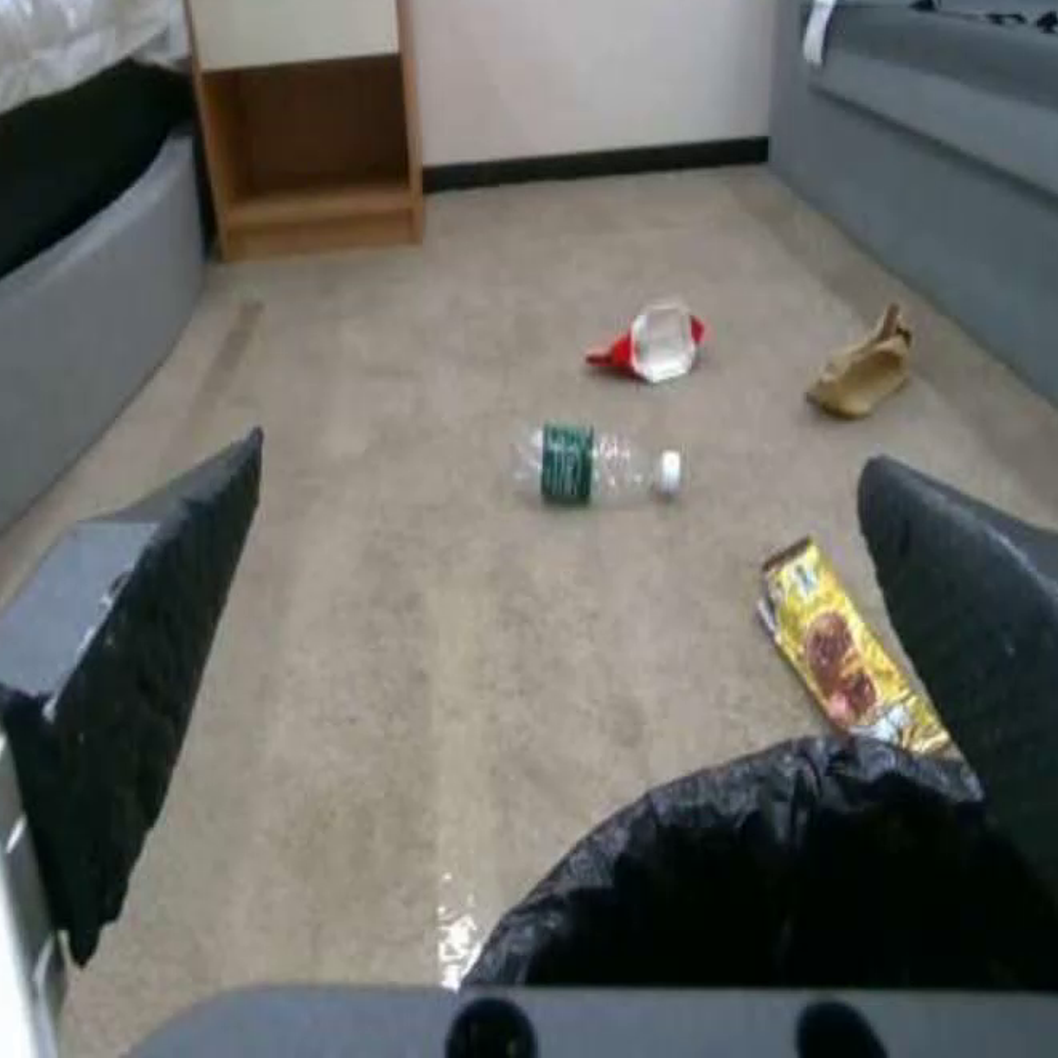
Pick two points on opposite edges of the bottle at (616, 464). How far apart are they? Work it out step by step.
Actual size ≈ 19.2 cm
Edge pixels: (516, 464), (682, 464)
Size in pixels = 682 - 516 = 166 px
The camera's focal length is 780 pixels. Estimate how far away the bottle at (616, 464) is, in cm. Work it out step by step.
Depth = focal length · actual size / size in pixels = 780 · 19.2 / 166 = 90.2 cm
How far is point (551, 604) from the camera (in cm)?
74.3
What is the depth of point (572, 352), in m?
1.15
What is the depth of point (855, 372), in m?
0.96
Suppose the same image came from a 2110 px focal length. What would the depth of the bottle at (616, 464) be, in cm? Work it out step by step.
Depth = focal length · actual size / size in pixels = 2110 · 19.2 / 166 = 244.0 cm
